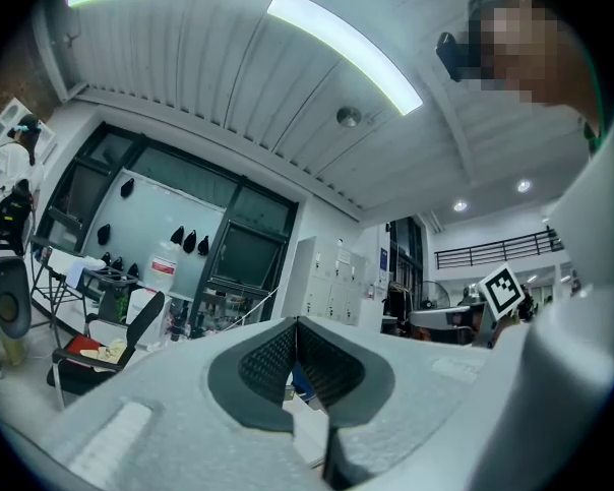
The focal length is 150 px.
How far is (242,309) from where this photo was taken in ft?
6.45

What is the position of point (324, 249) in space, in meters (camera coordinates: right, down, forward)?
(0.201, 0.046, 1.731)

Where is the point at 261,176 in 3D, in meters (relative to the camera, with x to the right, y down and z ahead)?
(-0.637, -0.986, 2.011)

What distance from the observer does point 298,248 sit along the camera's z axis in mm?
1969

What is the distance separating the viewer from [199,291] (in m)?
1.51

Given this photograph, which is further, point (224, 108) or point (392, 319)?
point (392, 319)

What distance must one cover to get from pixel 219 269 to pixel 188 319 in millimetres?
772

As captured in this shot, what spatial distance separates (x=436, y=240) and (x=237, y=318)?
8.60 metres

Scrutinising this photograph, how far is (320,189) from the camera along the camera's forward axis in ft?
7.80

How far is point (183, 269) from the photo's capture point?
1.53 metres

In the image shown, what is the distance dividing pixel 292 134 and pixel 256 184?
0.93 metres

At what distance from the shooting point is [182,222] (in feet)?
5.18

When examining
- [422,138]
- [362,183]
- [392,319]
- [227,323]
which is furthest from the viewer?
[392,319]

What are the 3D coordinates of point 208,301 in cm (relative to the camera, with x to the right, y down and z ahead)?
(-127.2, 74.3, 173.0)

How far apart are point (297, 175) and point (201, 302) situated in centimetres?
221.8

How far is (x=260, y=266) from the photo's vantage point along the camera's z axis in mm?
2228

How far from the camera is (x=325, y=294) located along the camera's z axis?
1.64 metres

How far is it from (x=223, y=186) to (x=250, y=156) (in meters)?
0.61

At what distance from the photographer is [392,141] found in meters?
1.45

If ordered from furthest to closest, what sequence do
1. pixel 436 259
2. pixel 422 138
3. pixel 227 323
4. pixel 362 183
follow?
pixel 436 259
pixel 362 183
pixel 227 323
pixel 422 138

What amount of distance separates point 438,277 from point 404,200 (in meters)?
6.13

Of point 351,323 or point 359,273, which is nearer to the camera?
point 351,323

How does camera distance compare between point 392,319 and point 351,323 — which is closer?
point 351,323
